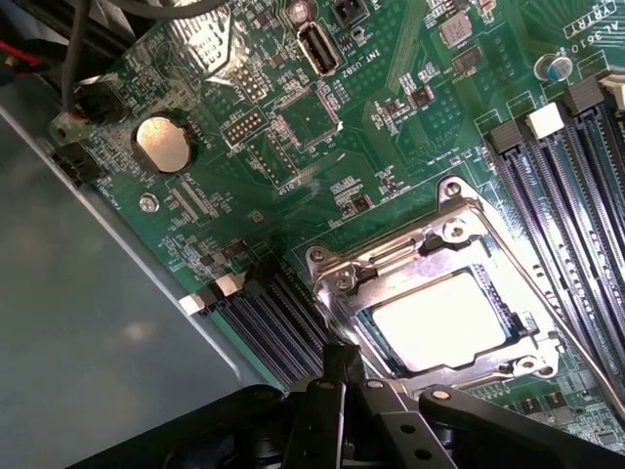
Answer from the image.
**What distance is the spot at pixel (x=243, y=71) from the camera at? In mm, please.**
125mm

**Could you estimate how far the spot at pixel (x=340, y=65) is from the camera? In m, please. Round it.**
0.12m

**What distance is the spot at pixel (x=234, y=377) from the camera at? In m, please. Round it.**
0.18m

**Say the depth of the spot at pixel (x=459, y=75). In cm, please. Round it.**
12cm

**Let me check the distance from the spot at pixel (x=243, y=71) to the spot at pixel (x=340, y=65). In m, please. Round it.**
0.03m

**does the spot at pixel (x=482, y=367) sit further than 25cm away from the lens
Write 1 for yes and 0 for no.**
0

